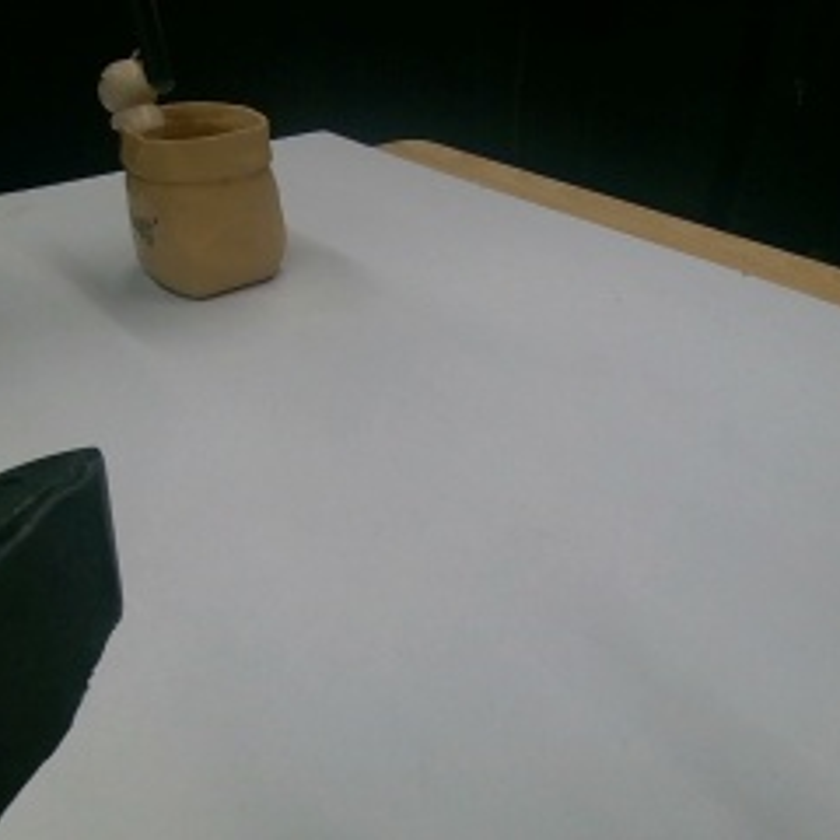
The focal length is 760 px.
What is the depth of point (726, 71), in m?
1.405
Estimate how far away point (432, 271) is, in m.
0.410
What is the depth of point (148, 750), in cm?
17.7
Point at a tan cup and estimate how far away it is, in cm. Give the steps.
Location: (197, 166)
Opposite edges: (129, 209), (274, 186)
Apparent size = sqrt((274 - 129)^2 + (209 - 186)^2) = 147 px
Actual size: about 7.0 cm
Depth = focal length * actual size / apparent size = 760 * 7.0 / 147 = 36.2 cm
